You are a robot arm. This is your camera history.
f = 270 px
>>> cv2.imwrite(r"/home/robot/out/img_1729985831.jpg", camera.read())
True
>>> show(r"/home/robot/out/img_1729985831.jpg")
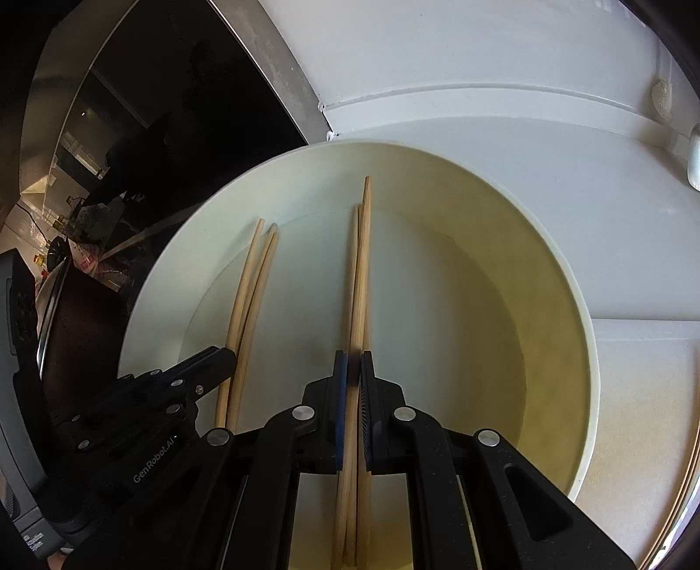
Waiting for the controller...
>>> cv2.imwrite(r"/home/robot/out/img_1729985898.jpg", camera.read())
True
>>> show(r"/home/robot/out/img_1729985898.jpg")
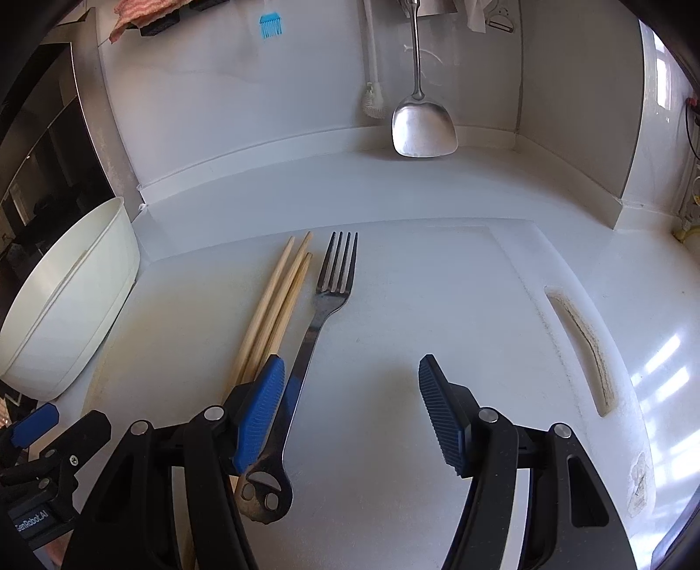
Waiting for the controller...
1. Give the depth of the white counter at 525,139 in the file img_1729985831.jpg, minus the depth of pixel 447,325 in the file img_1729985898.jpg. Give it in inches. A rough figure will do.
2 inches
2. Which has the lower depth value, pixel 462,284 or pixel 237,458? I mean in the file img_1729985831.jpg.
pixel 237,458
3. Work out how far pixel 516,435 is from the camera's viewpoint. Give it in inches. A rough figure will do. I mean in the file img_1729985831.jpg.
around 4 inches
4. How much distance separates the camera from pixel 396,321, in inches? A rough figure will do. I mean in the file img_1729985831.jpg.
around 6 inches
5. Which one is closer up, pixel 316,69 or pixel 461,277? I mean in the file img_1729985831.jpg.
pixel 461,277
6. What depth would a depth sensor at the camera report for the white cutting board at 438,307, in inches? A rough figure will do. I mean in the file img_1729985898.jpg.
around 6 inches
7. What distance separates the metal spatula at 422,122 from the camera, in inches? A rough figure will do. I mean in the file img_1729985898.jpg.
around 12 inches
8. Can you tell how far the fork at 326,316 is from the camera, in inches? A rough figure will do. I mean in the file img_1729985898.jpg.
around 6 inches
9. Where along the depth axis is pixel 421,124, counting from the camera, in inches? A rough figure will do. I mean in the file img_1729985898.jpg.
around 12 inches
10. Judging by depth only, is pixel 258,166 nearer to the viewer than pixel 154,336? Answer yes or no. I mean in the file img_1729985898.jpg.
no
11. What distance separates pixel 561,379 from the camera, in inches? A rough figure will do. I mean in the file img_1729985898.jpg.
around 4 inches
